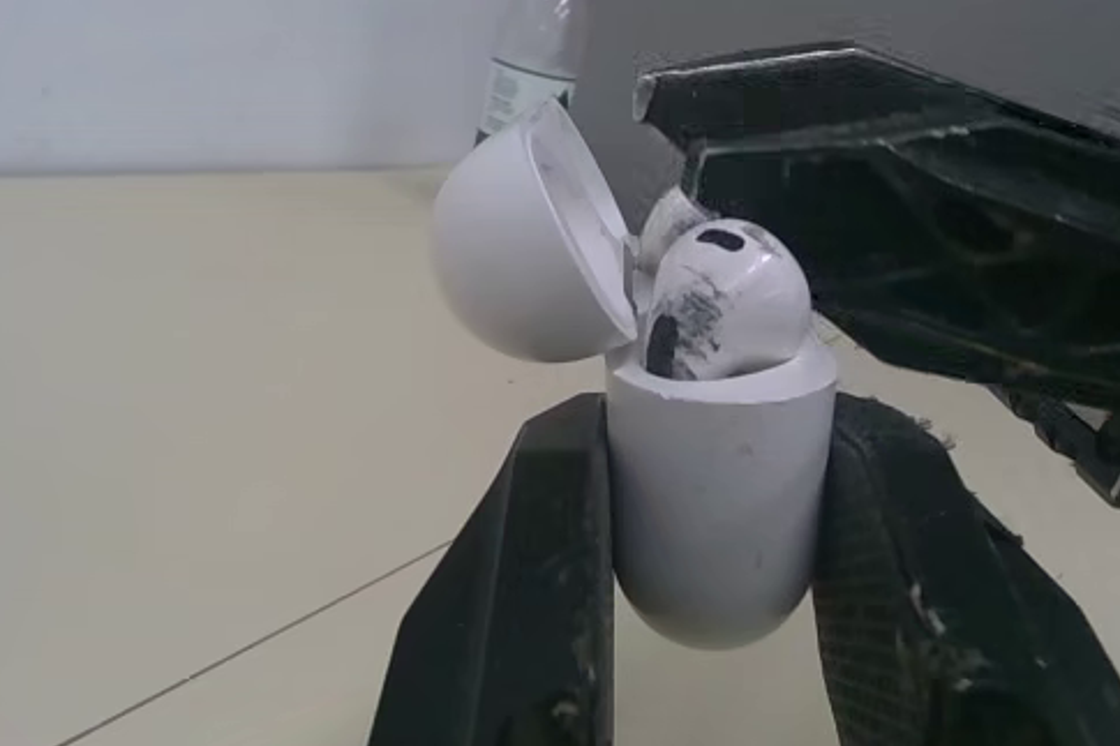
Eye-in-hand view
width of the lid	0.02 meters
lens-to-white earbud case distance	0.07 meters
